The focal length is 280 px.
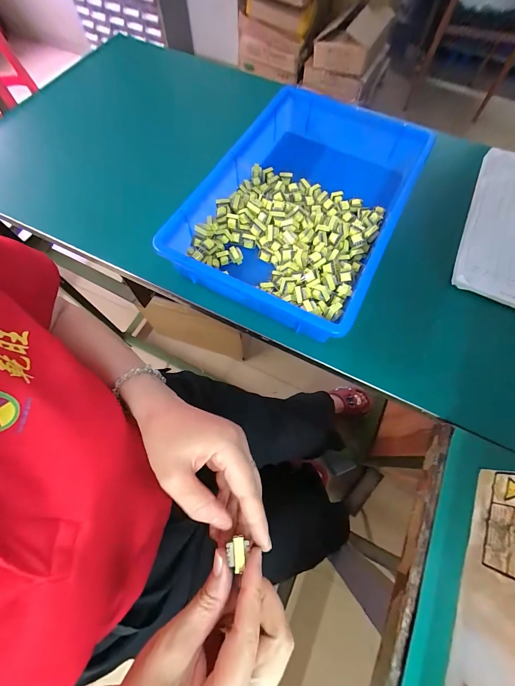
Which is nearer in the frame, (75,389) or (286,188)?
(75,389)

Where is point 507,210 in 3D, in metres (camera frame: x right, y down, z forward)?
(0.378, -0.201, 0.420)

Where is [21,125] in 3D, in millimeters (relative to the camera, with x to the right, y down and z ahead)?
(-678, -627, 800)

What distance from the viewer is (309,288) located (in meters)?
0.326

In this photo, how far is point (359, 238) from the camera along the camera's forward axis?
1.184 feet

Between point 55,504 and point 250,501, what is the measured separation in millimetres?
126

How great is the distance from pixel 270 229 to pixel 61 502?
34.7cm

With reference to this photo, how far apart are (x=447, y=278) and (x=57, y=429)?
445 millimetres

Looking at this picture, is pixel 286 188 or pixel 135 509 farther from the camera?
pixel 286 188

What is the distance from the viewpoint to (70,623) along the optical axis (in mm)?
166

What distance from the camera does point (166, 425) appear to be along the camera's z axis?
22.8 centimetres

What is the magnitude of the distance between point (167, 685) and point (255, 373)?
0.924 metres

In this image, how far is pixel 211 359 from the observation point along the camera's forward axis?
1.113m

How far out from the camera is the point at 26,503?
16.2 cm

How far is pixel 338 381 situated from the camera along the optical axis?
0.969m

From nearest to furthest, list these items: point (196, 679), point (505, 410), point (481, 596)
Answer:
point (196, 679) → point (481, 596) → point (505, 410)

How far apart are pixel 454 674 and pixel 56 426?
0.353 metres

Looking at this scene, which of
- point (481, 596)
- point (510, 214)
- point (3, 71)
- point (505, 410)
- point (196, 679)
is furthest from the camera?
point (3, 71)

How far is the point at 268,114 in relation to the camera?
0.416m

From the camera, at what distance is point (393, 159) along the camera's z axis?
1.417 ft

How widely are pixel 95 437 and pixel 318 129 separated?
53.2 centimetres

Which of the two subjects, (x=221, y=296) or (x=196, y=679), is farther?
(x=221, y=296)

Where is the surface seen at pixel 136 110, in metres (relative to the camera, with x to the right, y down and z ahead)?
(-0.278, -0.532, 0.637)
